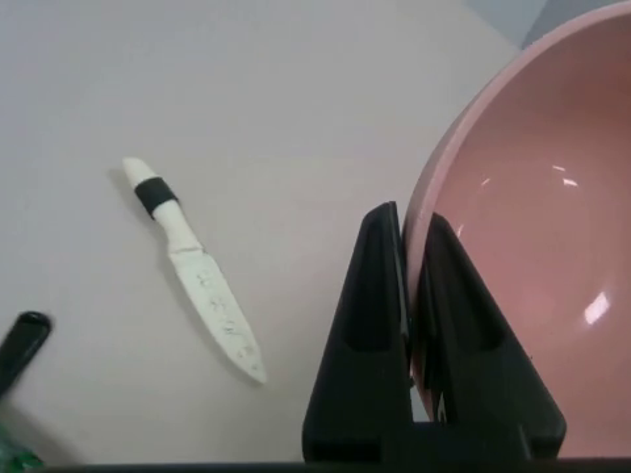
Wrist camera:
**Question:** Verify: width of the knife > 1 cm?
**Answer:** Yes.

